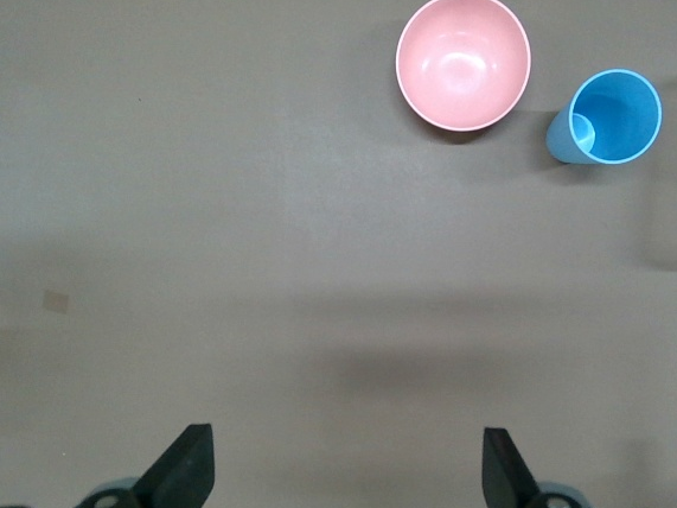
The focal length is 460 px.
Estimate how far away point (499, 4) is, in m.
0.449
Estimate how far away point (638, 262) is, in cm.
52.9
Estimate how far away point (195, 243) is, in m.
0.538
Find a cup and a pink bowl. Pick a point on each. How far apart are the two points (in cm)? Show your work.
Cup: pixel (610, 122), depth ≈ 47.6 cm
Pink bowl: pixel (462, 57), depth ≈ 49.4 cm
Gap across the image ≈ 16.9 cm
Depth gap = 49.4 - 47.6 = 1.8 cm
Total distance = √(gap across the image² + depth gap²) = √(16.9² + 1.8²) = 17.0 cm
